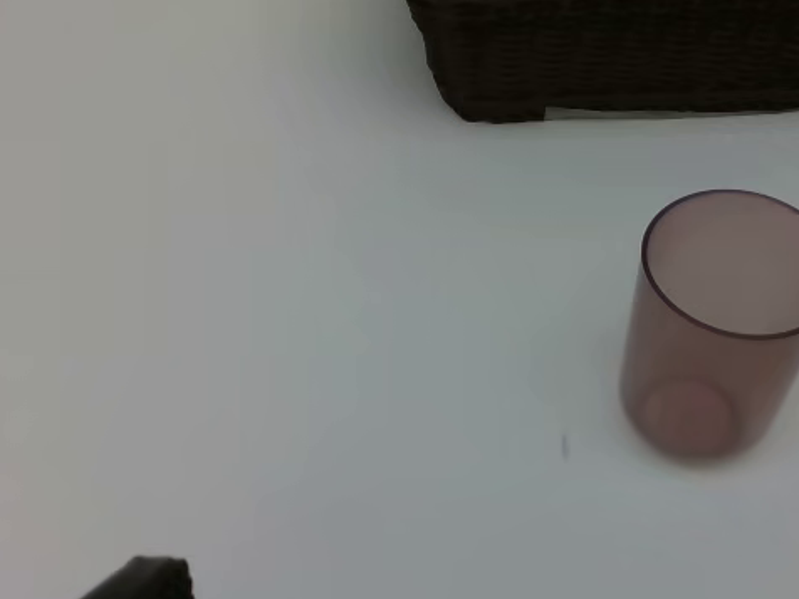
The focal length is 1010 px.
Was the camera aimed too far right to have the mauve cup centred?
No.
Is the pixel column number of the mauve cup higher than that of the image's centre column?
Yes.
In a left-to-right mirrored copy of this picture, which half holds the part of the dark brown basket at (536, 17): right or left?
Left.
